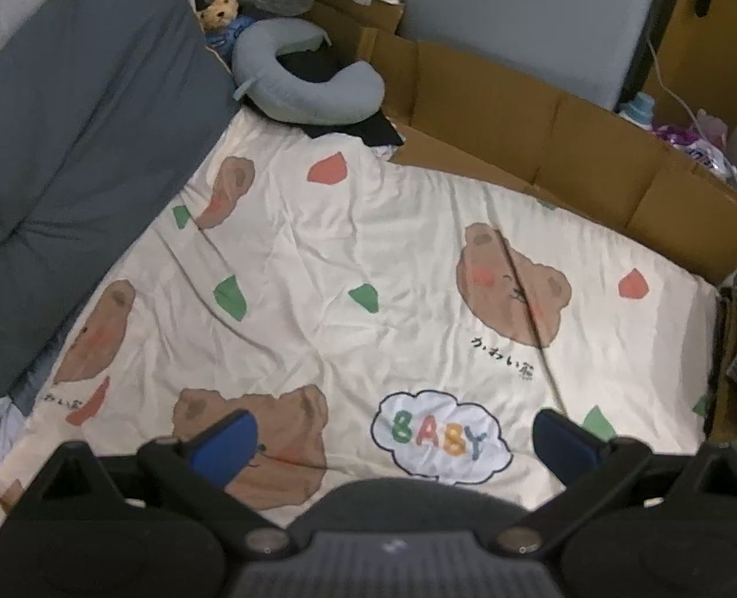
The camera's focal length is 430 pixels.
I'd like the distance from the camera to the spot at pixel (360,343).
roughly 0.550 m
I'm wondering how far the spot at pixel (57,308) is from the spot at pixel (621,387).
roughly 0.839 m
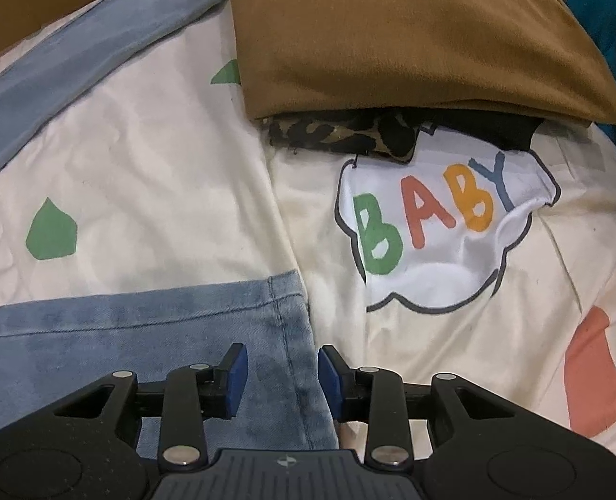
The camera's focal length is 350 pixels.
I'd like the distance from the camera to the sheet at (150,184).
roughly 0.234 m
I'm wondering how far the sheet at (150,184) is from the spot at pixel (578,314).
roughly 0.295 m
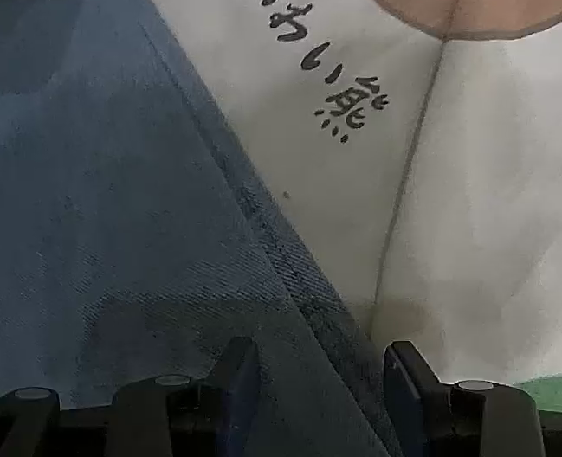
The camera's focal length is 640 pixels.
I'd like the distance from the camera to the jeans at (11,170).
roughly 0.260 m
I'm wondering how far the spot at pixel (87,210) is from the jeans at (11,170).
roughly 0.055 m
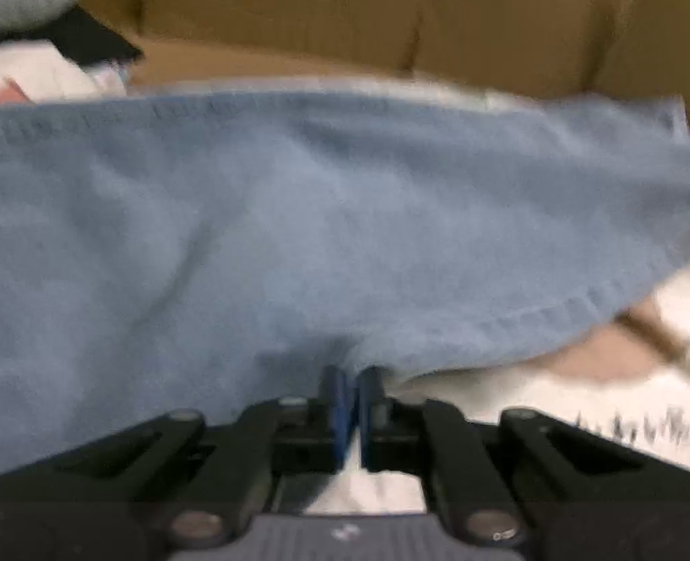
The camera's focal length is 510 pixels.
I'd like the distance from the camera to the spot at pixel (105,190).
roughly 0.243 m
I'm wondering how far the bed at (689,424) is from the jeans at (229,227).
roughly 0.285 m
